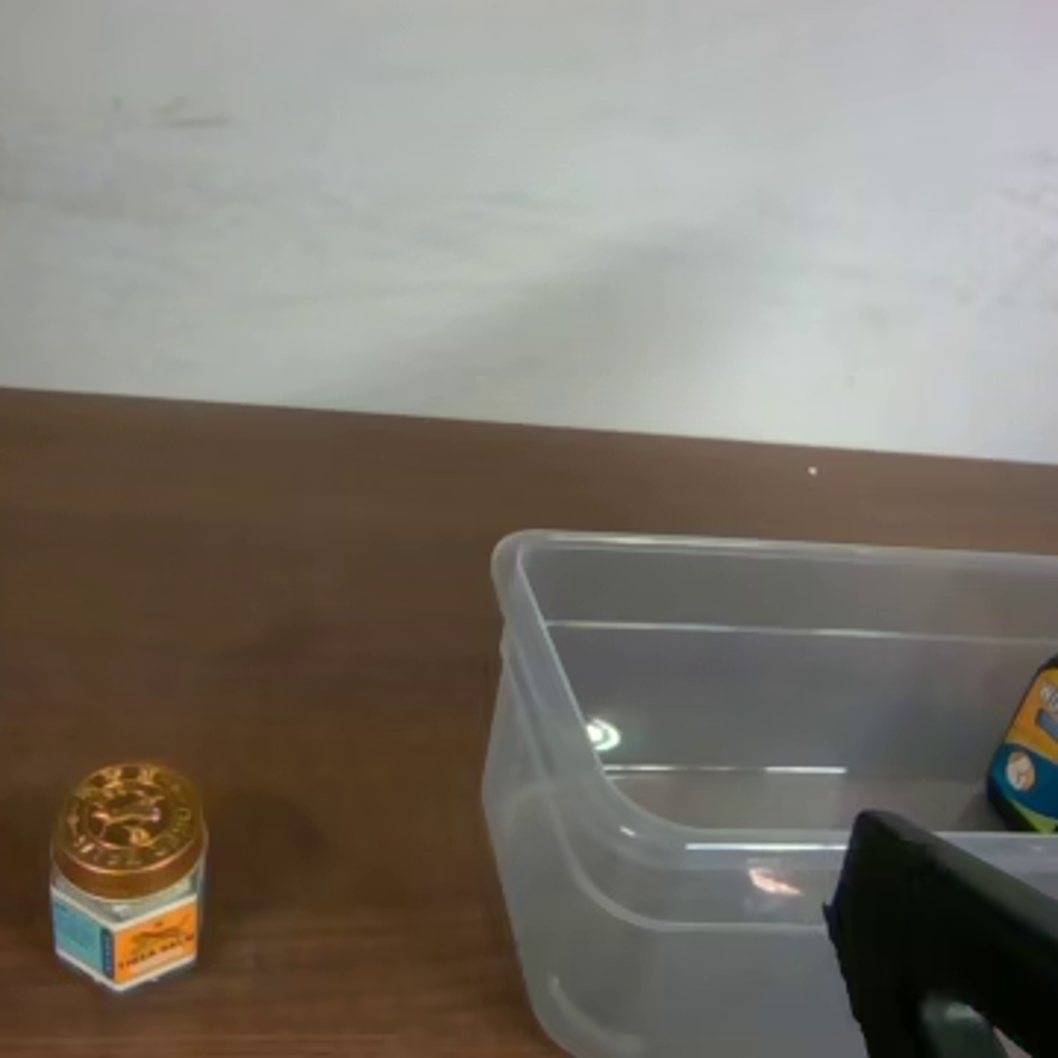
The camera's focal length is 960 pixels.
- If I poke the gold lid at column 130, row 824 on its right side, will it slide toward the centre of the photo?
a. yes
b. no
- b. no
- Suppose another picture is butted against this photo's left edge. Is the gold lid at column 130, row 824 nearer that shared border than the opposite edge?
a. no
b. yes
- b. yes
